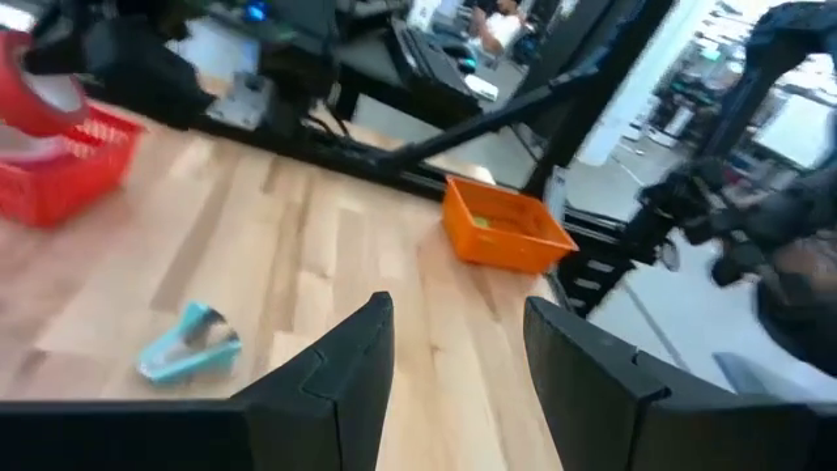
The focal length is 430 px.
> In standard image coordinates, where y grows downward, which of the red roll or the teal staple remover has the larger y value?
the teal staple remover
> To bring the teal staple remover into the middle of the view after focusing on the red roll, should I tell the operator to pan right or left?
right
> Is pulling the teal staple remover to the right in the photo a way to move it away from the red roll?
yes
